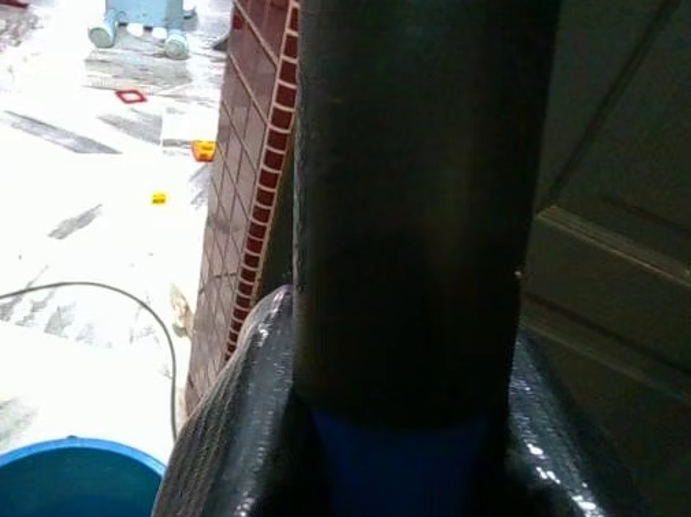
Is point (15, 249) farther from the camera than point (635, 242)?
yes
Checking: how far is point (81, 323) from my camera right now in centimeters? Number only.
101.5
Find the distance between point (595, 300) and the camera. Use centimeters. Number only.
49.7
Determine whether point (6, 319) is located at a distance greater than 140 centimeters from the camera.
no
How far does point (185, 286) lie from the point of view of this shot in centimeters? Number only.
105.2
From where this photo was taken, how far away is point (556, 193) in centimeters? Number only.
46.0
